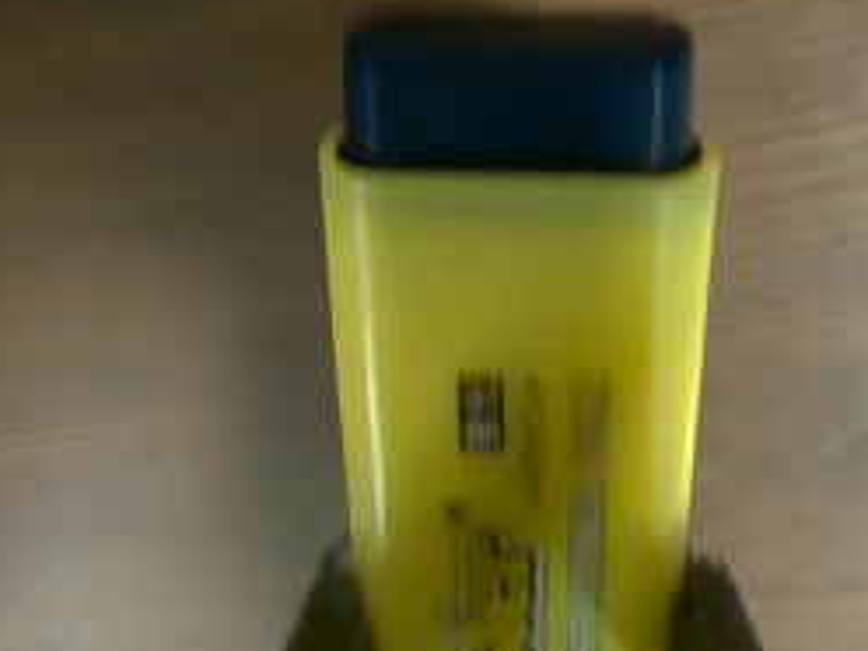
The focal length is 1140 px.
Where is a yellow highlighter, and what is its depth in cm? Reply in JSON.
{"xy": [519, 173], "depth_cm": 7.3}
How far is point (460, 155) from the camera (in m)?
0.074
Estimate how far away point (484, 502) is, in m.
0.079
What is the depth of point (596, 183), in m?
0.073
